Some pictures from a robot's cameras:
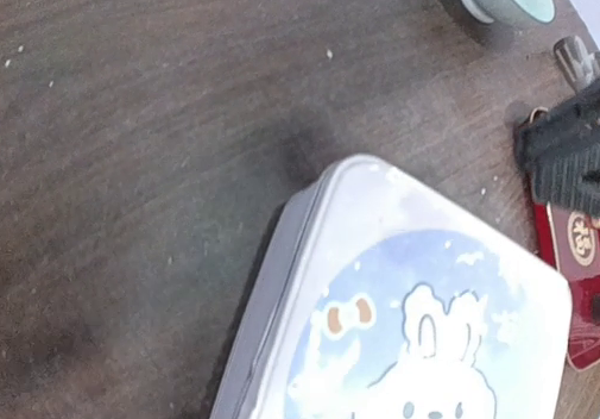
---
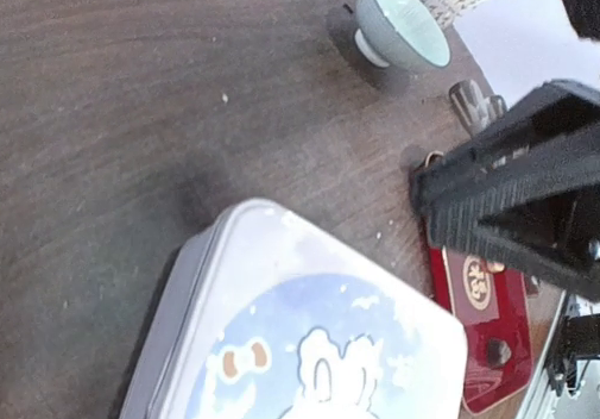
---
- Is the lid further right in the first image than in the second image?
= yes
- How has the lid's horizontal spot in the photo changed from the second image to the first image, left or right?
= right
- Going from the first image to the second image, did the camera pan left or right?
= right
